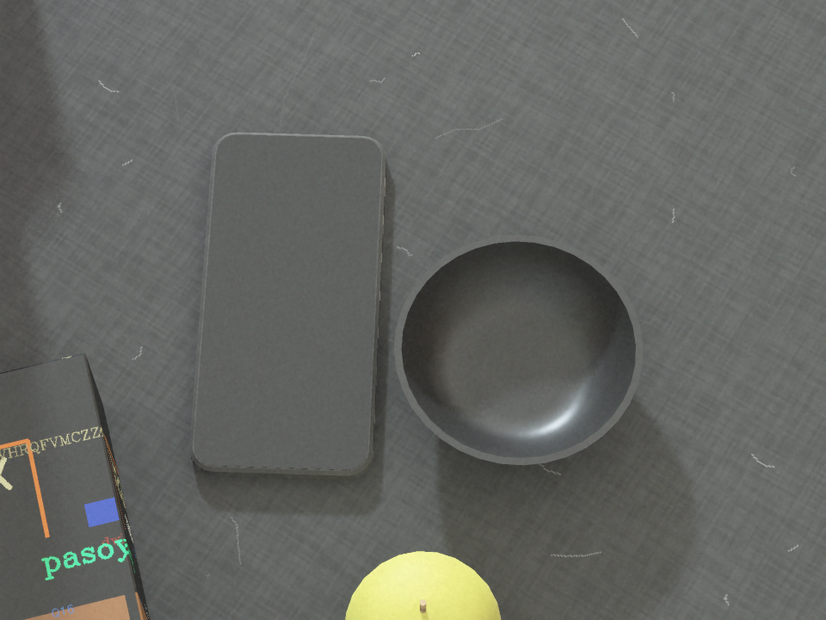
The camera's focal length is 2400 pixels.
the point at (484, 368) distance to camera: 1.005 m
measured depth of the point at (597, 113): 1.057 m
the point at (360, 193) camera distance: 1.033 m
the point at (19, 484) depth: 0.928 m
